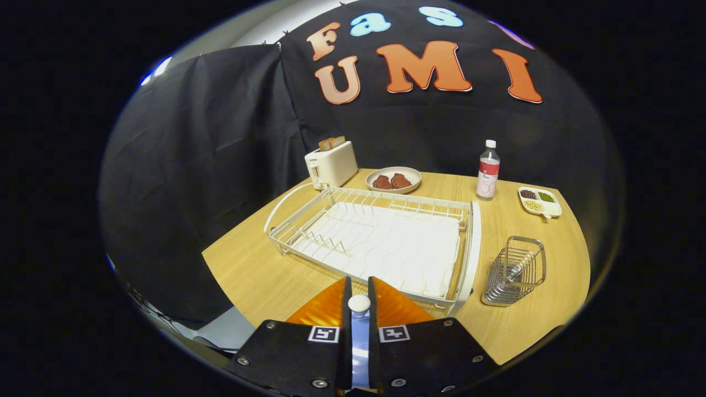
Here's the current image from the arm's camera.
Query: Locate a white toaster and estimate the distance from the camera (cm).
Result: (x=330, y=164), 58.5 cm
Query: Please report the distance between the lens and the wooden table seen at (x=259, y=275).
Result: approximately 32.9 cm
